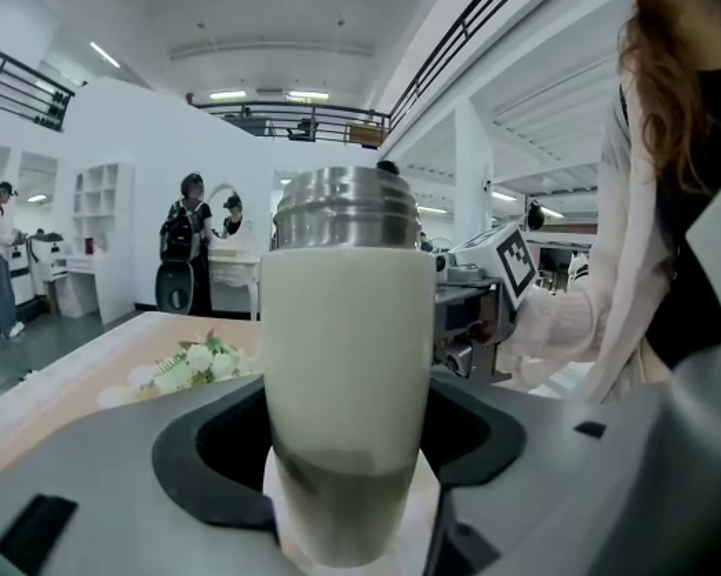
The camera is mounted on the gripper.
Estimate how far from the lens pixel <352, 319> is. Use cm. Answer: 8.1 centimetres or so.
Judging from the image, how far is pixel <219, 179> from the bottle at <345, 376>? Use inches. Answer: It comes to 105.5 inches.
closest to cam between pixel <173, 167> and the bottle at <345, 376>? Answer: The bottle at <345, 376> is closest.
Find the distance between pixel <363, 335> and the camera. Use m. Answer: The camera is 0.082 metres from pixel <363, 335>.
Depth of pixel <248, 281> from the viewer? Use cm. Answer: It's 184.2 centimetres away.
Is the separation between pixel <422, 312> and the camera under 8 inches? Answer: yes
